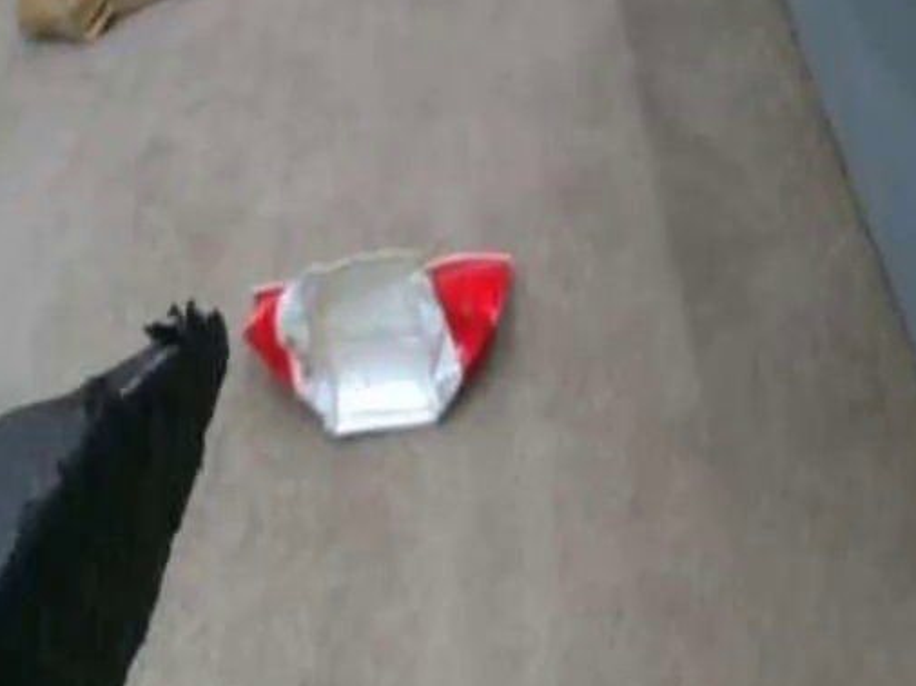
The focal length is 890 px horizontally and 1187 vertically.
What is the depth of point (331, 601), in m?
0.452
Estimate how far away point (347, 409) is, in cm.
50.6
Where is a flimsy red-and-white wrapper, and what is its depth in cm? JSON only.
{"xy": [372, 338], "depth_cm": 49.6}
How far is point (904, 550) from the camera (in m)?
0.415
